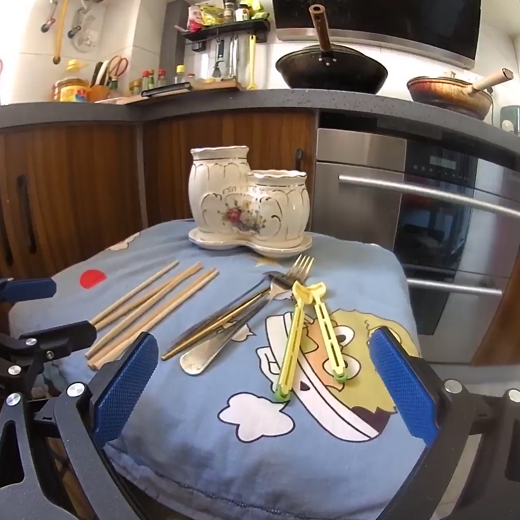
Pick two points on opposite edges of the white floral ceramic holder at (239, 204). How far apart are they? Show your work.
Actual size ~ 16.6 cm
Opposite edges: (188, 191), (309, 202)
Size in pixels = sqrt((309 - 188)**2 + (202 - 191)**2) = 121 px
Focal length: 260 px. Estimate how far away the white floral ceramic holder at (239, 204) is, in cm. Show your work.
Distance = focal length * actual size / size in pixels = 260 * 16.6 / 121 = 35.7 cm
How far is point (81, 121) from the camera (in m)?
0.397
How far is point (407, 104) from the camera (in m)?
0.410
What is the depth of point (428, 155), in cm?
46.1
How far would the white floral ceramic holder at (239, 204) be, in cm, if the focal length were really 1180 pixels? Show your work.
Distance = focal length * actual size / size in pixels = 1180 * 16.6 / 121 = 161.9 cm
